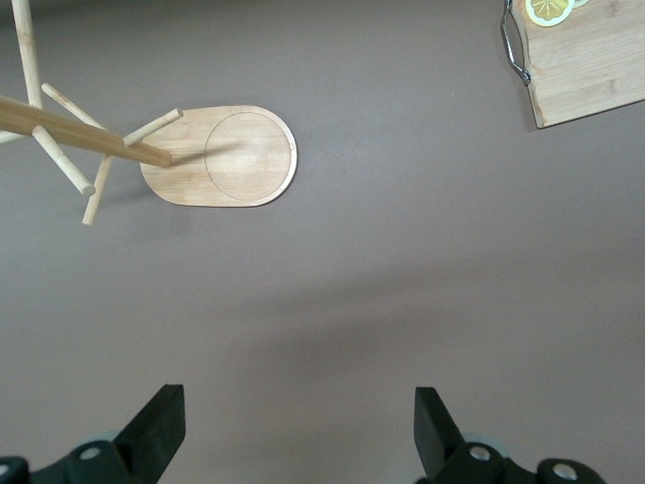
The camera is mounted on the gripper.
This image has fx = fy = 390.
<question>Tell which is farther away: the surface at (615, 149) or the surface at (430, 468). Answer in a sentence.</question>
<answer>I think the surface at (615, 149).</answer>
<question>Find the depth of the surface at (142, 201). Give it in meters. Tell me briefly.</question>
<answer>0.550 m from the camera.</answer>
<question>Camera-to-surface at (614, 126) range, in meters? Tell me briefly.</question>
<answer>Depth: 0.518 m.</answer>
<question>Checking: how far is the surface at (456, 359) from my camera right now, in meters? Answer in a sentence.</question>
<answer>I'd estimate 0.559 m.</answer>
